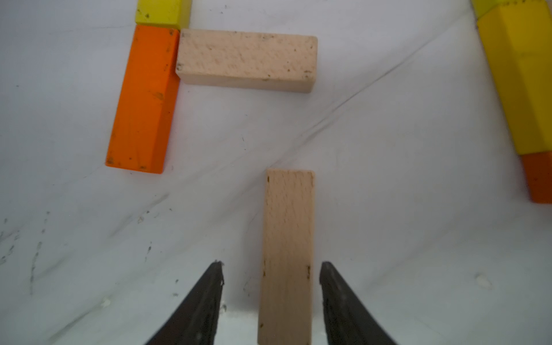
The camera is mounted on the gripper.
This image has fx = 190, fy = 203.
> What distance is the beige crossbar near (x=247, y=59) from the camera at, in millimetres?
119 millimetres
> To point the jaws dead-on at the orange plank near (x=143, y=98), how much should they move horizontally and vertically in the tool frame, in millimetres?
77 millimetres left, 70 millimetres up
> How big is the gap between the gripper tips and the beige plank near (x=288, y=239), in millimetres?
18 millimetres
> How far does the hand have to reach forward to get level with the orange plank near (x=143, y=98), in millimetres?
57 millimetres
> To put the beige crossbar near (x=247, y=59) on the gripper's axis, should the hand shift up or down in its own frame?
up
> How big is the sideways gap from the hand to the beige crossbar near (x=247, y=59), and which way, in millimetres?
15 millimetres left
